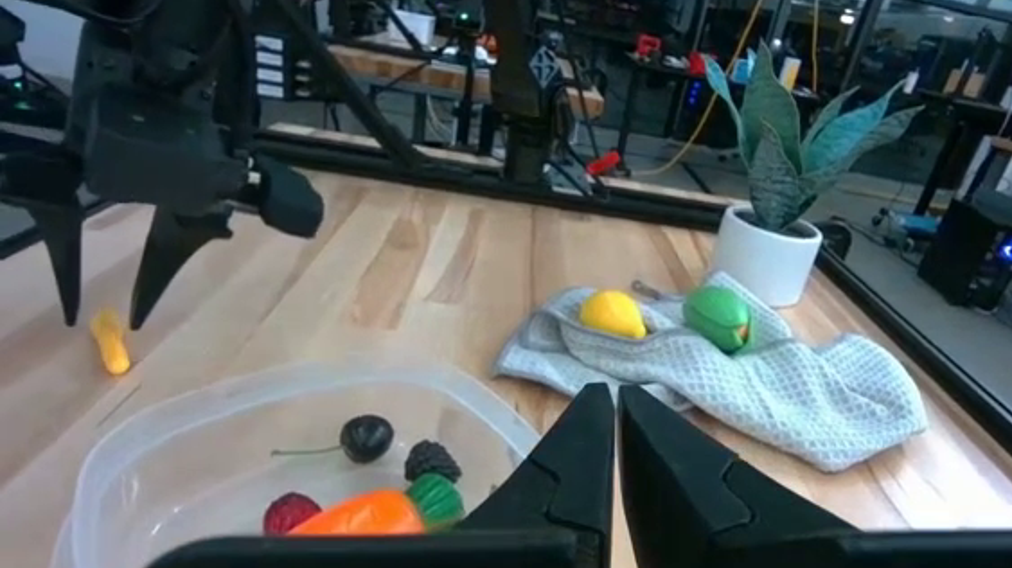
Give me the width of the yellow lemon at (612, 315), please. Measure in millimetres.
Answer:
45 mm or so.
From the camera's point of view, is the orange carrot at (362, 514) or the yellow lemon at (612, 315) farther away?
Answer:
The farther one is the yellow lemon.
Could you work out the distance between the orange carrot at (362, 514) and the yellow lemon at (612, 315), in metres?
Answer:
Just about 0.248 m.
